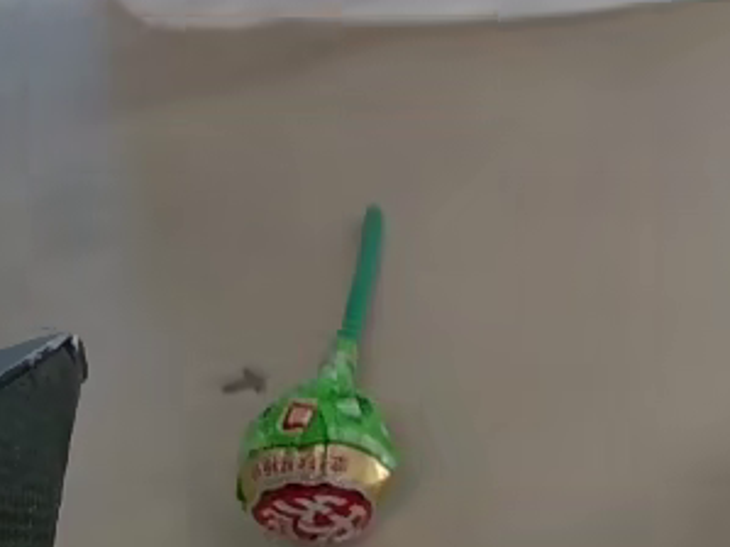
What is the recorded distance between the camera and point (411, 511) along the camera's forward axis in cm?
14.3

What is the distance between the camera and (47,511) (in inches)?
3.44

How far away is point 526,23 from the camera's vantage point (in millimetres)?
246

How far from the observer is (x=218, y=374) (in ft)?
0.55

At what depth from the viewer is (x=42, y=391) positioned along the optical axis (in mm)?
89

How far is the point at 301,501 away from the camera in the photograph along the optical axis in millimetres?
135

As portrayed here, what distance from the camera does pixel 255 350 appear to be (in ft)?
0.56

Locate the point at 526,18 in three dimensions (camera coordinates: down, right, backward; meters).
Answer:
(-0.065, 0.041, -0.247)

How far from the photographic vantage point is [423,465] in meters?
0.15

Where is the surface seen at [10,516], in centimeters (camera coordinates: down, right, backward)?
(2.0, -3.0, -7.9)

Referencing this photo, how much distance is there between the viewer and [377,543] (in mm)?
139
